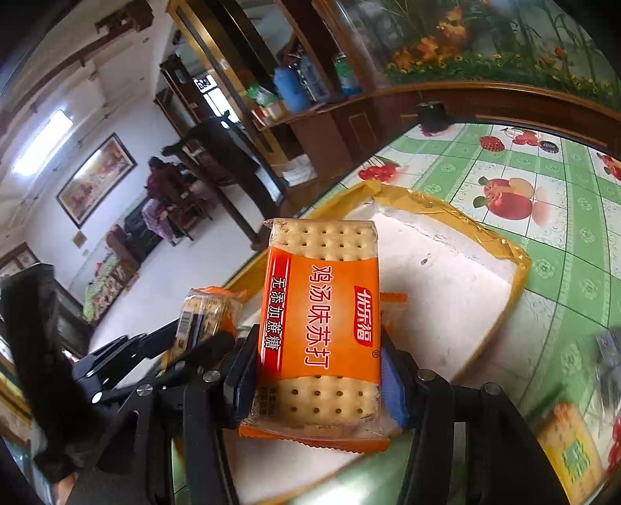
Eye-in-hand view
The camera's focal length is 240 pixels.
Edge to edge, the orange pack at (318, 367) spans 5.2 centimetres.
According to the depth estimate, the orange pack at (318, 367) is 9.2 centimetres from the camera.
